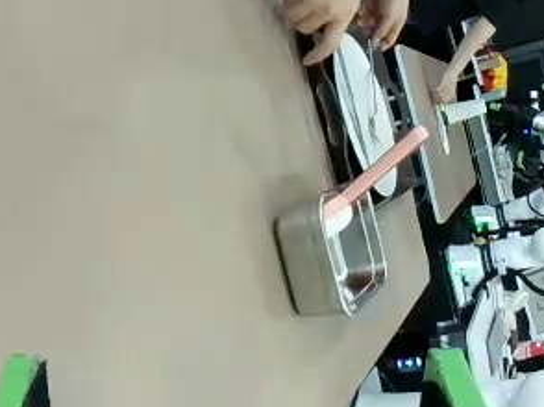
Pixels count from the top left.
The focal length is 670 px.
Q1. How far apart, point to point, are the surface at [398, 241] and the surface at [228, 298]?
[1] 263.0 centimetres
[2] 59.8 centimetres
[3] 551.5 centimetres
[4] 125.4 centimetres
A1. 2

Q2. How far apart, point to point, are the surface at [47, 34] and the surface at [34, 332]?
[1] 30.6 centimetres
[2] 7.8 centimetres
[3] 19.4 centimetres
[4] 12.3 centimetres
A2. 3

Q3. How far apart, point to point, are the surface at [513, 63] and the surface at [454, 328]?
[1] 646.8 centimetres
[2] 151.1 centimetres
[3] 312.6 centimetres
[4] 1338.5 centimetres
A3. 3

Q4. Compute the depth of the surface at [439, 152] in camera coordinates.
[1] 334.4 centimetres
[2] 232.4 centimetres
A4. 2

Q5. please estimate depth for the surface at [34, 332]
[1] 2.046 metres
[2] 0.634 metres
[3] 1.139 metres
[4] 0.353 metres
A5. 4

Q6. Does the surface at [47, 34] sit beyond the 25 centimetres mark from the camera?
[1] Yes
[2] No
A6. 1

